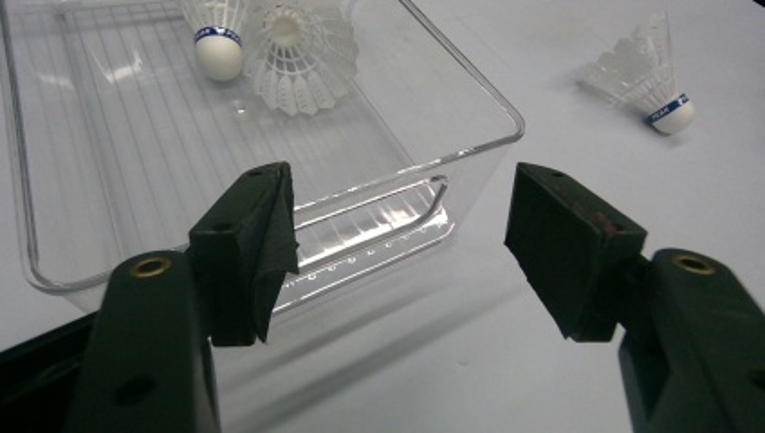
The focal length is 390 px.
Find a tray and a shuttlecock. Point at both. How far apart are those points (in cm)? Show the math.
Tray: at (451, 136), depth ~ 25.0 cm
Shuttlecock: at (646, 82), depth ~ 27.1 cm
Difference across the image ~ 14.7 cm
Depth difference = 27.1 - 25.0 = 2.1 cm
Total distance = sqrt(difference across the image**2 + depth difference**2) = sqrt(14.7**2 + 2.1**2) = 14.8 cm
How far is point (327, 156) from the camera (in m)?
0.222
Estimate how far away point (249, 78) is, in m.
0.234
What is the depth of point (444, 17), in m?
0.328
